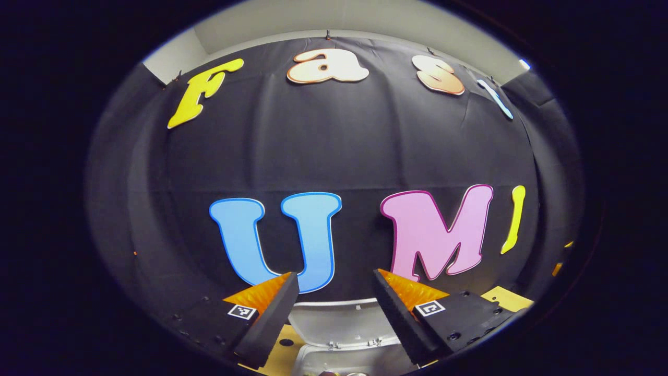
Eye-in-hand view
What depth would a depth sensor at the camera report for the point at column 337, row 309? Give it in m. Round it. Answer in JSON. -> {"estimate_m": 0.36}
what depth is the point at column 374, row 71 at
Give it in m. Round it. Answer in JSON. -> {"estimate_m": 0.35}
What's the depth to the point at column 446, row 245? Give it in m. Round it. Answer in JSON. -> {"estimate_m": 0.34}
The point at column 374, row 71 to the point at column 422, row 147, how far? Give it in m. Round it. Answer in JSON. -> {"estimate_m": 0.29}
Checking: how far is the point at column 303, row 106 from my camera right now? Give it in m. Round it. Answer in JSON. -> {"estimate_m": 0.35}
